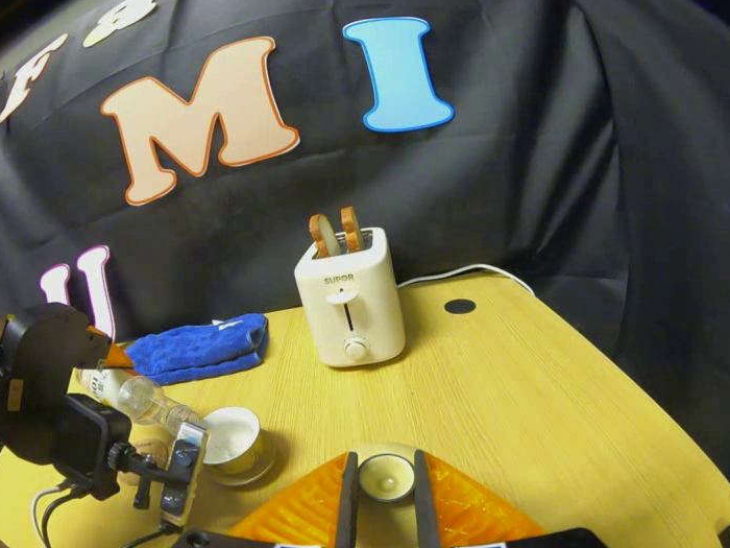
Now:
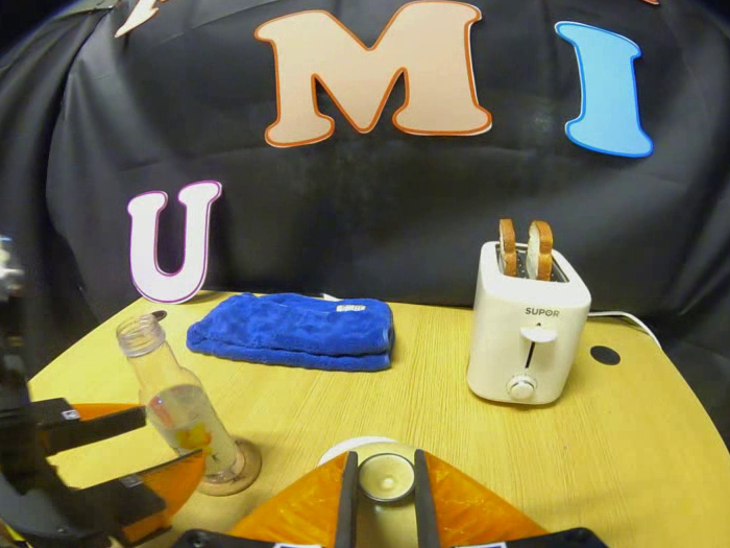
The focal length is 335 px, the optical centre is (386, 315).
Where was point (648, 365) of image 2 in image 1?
[507, 305]
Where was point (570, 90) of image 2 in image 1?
[362, 85]
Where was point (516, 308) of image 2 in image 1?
[320, 282]
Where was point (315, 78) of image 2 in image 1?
[152, 140]
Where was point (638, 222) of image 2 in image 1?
[457, 181]
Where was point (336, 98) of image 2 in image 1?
[171, 152]
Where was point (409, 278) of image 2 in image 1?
[277, 287]
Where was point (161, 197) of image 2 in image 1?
[64, 269]
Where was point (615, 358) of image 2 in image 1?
[471, 306]
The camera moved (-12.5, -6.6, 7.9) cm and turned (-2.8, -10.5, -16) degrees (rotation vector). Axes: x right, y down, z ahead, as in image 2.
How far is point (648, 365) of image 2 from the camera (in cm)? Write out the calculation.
In image 1: (507, 305)
Lens distortion: too large to triangulate
Depth by eye ≈ 42.0 cm
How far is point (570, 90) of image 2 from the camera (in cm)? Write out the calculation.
In image 1: (362, 85)
Lens distortion: too large to triangulate
Depth by eye ≈ 36.1 cm
